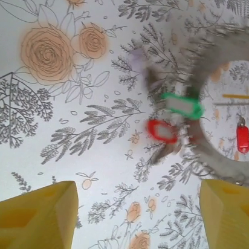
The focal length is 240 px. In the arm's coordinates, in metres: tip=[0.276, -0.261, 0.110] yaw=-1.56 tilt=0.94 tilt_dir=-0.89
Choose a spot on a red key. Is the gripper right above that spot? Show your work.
Red key: pixel (162, 131)
Spot straight below the gripper: (36, 163)
Error right in the picture ~ 0.126 m
Error up in the picture ~ 0.017 m
Picture right, in the arm's axes = (cos(yaw), sin(yaw)) = (cos(-1.56), sin(-1.56)) = (0.011, -1.000)
Picture up, in the arm's axes = (-sin(yaw), cos(yaw)) = (1.000, 0.011)
Move = error right * picture right + error up * picture up = 0.126 * (0.011, -1.000) + 0.017 * (1.000, 0.011) = (0.018, -0.126) m
New position = tip + move = (0.276, -0.261) + (0.018, -0.126) = (0.294, -0.387) m
Distance to move = sqrt(0.018**2 + (-0.126)**2) = 0.127 m
Lined up (within 0.02 m)? 0.127 >= 0.02, so no
